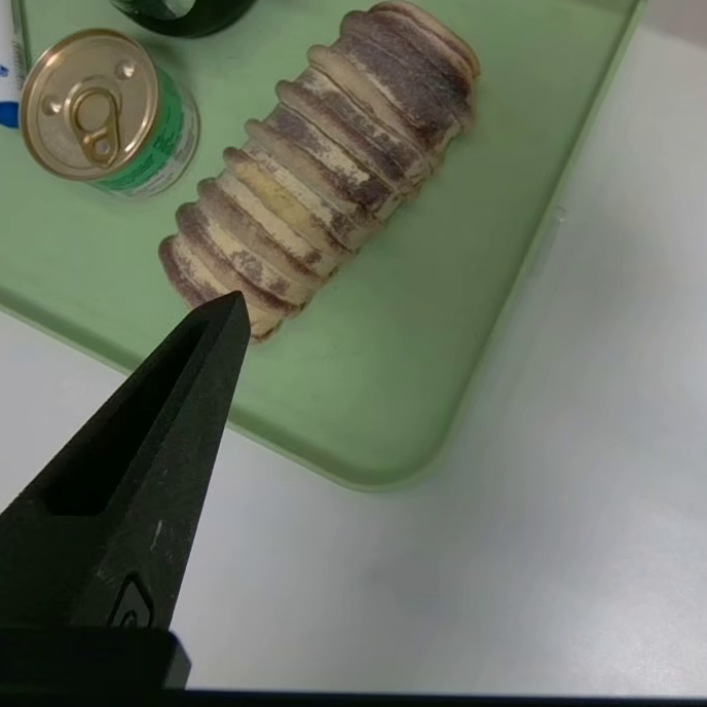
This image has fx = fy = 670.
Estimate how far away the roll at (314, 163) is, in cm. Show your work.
Real span ~ 6.2 cm
Edge pixels: (261, 120), (386, 222)
Span in pixels = sqrt((386 - 261)**2 + (222 - 120)**2) = 161 px
Depth = focal length * real span / span in pixels = 670 * 6.2 / 161 = 25.8 cm
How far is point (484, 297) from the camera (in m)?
0.28
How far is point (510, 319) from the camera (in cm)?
27.7
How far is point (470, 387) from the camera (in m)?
0.28
